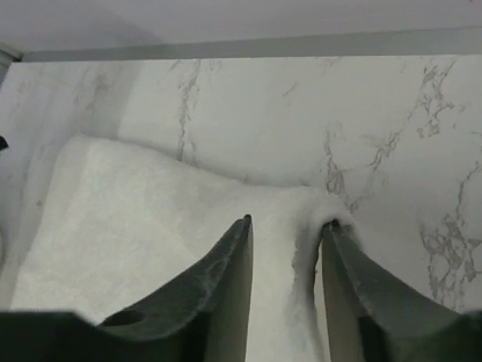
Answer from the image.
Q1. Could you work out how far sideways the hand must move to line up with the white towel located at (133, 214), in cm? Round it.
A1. left by 12

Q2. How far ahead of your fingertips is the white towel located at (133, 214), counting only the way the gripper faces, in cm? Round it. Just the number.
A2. 13

